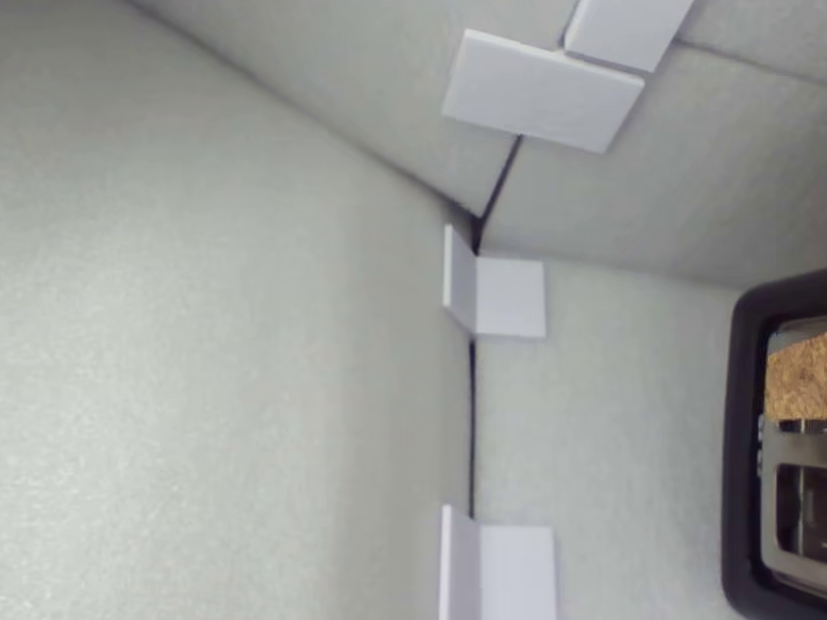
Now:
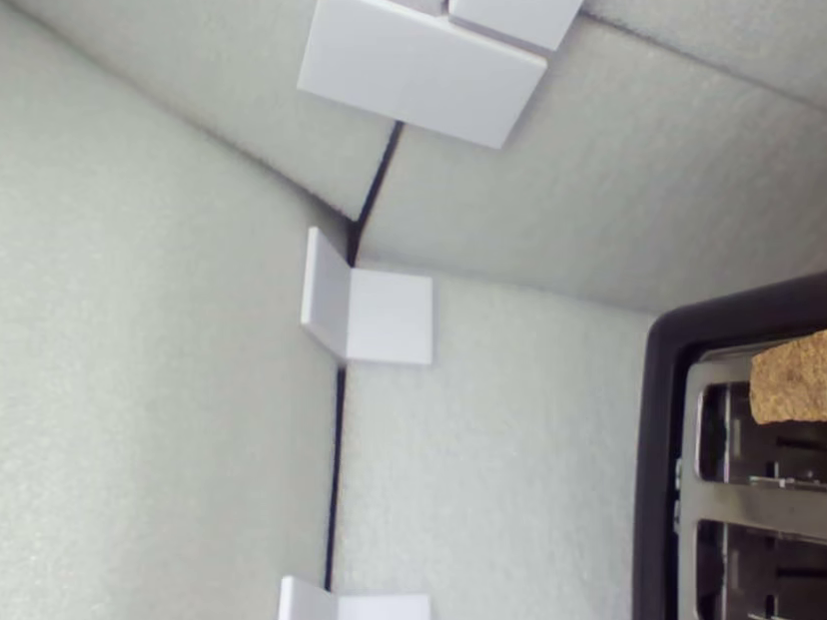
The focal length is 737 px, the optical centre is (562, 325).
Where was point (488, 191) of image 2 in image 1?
[592, 187]
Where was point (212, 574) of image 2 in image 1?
[396, 499]
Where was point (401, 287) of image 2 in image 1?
[518, 271]
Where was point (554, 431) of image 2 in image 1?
[651, 394]
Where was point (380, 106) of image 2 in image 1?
[506, 125]
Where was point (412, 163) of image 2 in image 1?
[528, 168]
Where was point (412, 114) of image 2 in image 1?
[531, 129]
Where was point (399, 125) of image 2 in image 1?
[519, 138]
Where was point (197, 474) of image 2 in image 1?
[381, 424]
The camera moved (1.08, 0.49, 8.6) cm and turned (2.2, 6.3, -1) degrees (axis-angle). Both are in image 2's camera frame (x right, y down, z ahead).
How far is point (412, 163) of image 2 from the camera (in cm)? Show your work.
Same point in image 1: (528, 168)
Lens distortion: small
With the camera's turn undone = (528, 168) rotated by (-2.2, -6.3, 1) degrees = (449, 195)
Shift in x = 449 - 412 = 37 px
Pixels from centre = 449 - 562 = -113 px
Depth = (focal length × move right - pixels from centre × move ahead) / shift = (737 × 1.08 - (-113) × 8.6) / 37 = (795.96 - (-971.8)) / 37 = 1767.76 / 37 = 47.8 cm
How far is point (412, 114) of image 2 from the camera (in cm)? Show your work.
Same point in image 1: (531, 129)
Lens distortion: small
With the camera's turn undone = (531, 129) rotated by (-2.2, -6.3, 1) degrees = (453, 156)
Shift in y = 156 - 114 = 42 px
Pixels from centre = 156 - 325 = -169 px
Depth = (focal length × move down - pixels from centre × move ahead) / shift = (737 × 0.49 - (-169) × 8.6) / 42 = (361.13 - (-1453.4)) / 42 = 1814.53 / 42 = 43.2 cm
